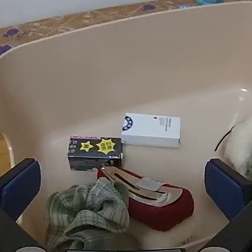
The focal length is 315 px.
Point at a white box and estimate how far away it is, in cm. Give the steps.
Location: (151, 131)
Edges: (122, 128), (179, 133)
Apparent size = √((179 − 122)² + (133 − 128)²) = 57 px
Physical size ≈ 5.9 cm
Depth = focal length × physical size / apparent size = 315 × 5.9 / 57 = 32.6 cm
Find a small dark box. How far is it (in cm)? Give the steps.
Location: (95, 154)
Edges: (67, 153), (122, 153)
Apparent size = 122 − 67 = 55 px
Physical size ≈ 5.2 cm
Depth = focal length × physical size / apparent size = 315 × 5.2 / 55 = 29.8 cm
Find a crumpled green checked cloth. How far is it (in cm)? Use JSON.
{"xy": [88, 212], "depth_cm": 20.2}
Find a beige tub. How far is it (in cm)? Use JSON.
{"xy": [166, 32], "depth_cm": 30.4}
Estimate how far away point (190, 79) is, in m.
0.35
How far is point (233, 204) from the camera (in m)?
0.11
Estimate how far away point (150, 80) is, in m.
0.33
